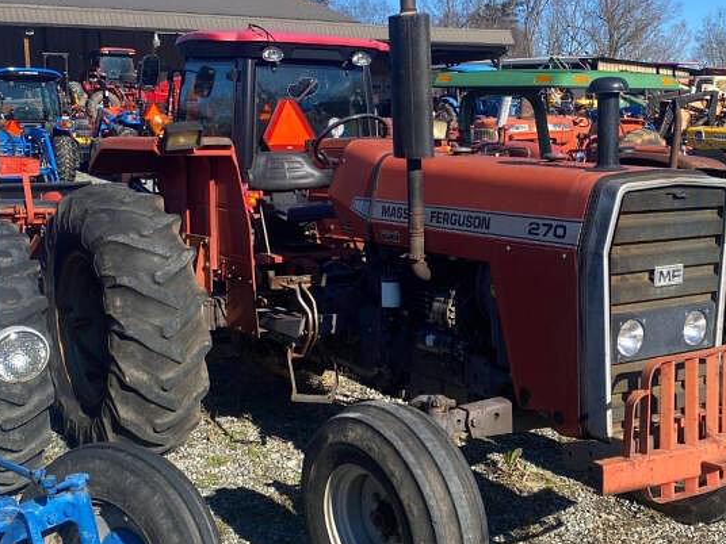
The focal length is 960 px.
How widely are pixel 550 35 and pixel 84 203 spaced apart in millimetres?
49204

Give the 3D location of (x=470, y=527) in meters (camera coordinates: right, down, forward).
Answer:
(0.33, 0.77, 2.89)

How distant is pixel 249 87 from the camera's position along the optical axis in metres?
5.06

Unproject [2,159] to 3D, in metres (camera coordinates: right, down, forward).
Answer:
(-4.06, -1.28, 10.98)

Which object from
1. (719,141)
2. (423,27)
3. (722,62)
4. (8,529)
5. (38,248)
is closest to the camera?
(8,529)

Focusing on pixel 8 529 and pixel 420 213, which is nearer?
pixel 8 529

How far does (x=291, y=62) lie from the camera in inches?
206

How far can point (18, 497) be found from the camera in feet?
9.85

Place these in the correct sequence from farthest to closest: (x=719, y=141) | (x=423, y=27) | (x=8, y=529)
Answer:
(x=719, y=141)
(x=423, y=27)
(x=8, y=529)

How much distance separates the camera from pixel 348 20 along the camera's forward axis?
1439 inches

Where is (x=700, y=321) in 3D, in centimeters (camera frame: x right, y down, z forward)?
(127, 19, 356)

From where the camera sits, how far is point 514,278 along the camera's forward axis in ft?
11.5

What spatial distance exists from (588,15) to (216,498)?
49205 millimetres

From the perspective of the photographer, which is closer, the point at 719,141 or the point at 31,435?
the point at 31,435

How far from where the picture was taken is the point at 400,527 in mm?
3046

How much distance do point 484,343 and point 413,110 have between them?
3.71 ft

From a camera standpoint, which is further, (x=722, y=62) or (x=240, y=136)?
(x=722, y=62)

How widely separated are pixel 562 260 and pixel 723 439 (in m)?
0.82

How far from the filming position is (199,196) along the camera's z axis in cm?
507

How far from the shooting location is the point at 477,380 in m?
3.79

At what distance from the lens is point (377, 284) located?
429 centimetres

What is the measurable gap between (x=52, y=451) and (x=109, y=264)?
112 cm

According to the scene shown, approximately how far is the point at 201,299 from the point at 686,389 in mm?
2150
